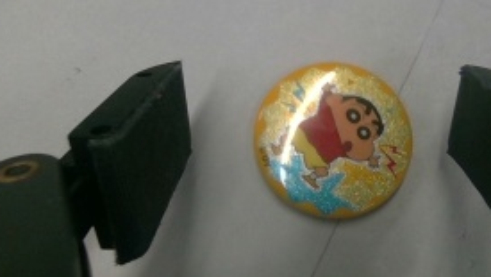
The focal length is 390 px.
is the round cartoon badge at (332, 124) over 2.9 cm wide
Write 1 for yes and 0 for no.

1

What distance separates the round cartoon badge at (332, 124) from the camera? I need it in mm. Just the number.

106

